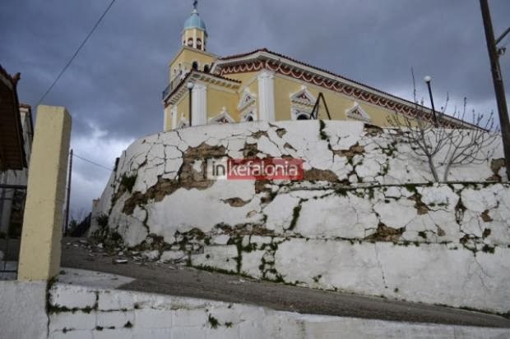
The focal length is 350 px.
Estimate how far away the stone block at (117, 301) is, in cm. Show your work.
Endpoints: (97, 302), (133, 302)
Real size ≈ 29.6 cm
Size in the image = 133 − 97 = 36 px
Depth = focal length × real size / size in the image = 350 × 29.6 / 36 = 287.8 cm
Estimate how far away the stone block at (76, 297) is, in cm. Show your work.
Endpoints: (49, 292), (96, 298)
Real size ≈ 38.9 cm
Size in the image = √((96 − 49)² + (298 − 292)²) = 47 px
Depth = focal length × real size / size in the image = 350 × 38.9 / 47 = 289.7 cm
